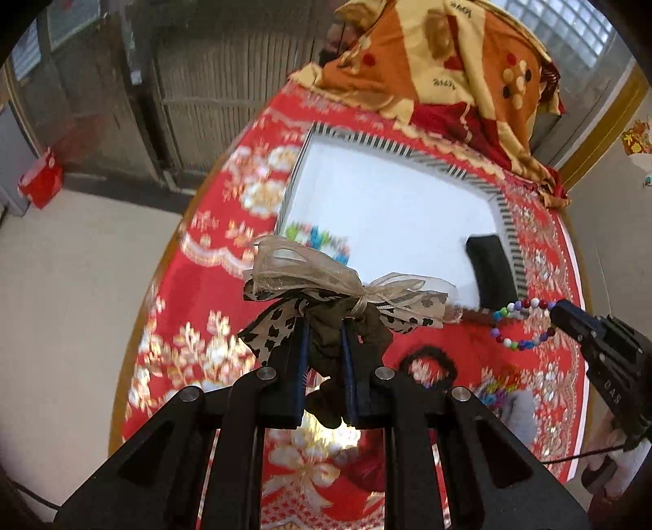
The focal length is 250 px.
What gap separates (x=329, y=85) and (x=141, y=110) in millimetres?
891

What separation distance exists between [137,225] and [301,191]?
1273 mm

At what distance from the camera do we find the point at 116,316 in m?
0.898

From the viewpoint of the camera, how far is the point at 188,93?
2.274ft

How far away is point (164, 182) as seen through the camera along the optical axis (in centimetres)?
113.8

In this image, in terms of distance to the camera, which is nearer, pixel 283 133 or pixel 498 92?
pixel 283 133

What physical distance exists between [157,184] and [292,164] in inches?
49.95

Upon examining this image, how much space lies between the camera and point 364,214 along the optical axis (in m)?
0.300

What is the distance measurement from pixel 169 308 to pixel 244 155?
0.214m

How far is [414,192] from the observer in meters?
0.334

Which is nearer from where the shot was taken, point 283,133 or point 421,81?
point 283,133

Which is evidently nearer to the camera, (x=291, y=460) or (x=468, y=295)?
(x=291, y=460)

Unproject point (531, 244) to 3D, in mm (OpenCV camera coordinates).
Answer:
(401, -44, 357)

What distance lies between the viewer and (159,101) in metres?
0.715

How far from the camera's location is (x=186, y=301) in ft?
0.721

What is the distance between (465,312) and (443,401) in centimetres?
21.0

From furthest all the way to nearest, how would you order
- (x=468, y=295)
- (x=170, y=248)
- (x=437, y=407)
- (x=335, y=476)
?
1. (x=468, y=295)
2. (x=170, y=248)
3. (x=335, y=476)
4. (x=437, y=407)

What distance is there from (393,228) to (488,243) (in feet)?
0.448

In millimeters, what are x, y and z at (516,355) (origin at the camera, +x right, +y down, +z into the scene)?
(268, 123, 257)

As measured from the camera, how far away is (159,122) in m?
0.821

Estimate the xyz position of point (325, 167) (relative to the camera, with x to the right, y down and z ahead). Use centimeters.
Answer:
(0.3, -13.5, 32.4)

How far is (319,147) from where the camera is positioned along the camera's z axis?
0.339 m

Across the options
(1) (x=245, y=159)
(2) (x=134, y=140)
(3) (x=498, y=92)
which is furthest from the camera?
(2) (x=134, y=140)
